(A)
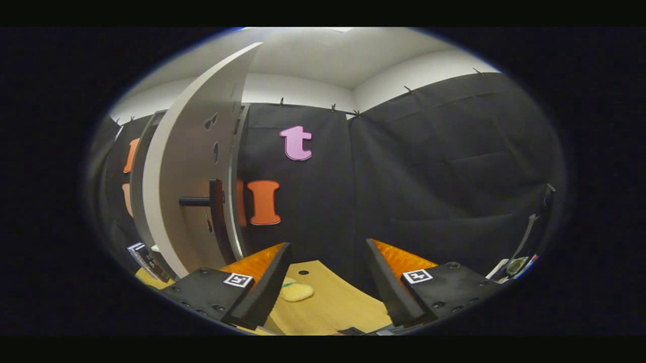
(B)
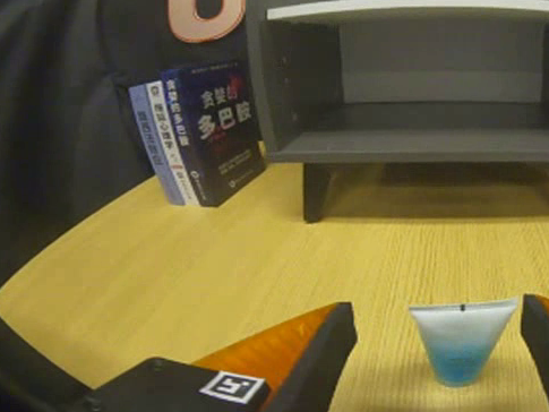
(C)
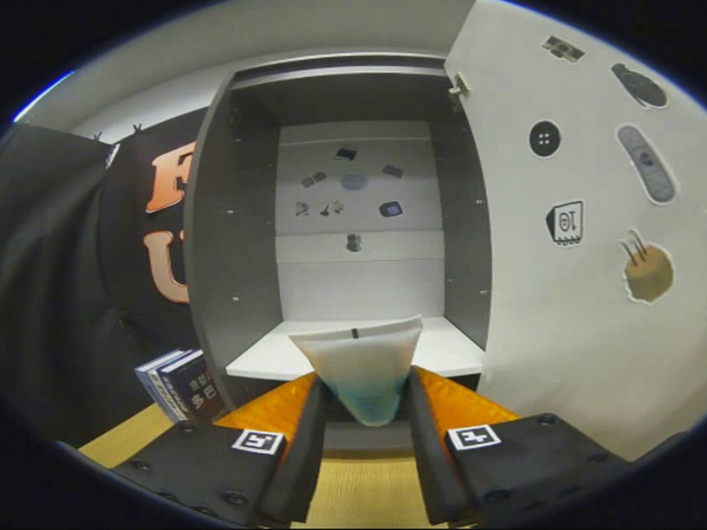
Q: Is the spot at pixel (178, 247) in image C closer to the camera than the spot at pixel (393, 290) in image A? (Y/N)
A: N.
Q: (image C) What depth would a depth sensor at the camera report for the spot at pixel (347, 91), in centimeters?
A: 45.6 centimetres.
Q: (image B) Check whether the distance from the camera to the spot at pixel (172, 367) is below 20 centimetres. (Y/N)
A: Y.
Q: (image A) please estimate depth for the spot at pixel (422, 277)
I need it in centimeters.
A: 6.6 centimetres.
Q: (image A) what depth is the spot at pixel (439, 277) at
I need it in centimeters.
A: 6.2 centimetres.
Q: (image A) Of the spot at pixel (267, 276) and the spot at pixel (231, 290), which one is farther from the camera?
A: The spot at pixel (267, 276).
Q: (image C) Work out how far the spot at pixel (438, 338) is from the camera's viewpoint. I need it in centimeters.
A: 49.3 centimetres.
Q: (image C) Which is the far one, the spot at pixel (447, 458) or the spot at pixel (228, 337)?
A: The spot at pixel (228, 337).
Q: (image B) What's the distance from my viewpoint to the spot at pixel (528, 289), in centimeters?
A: 32.0 centimetres.
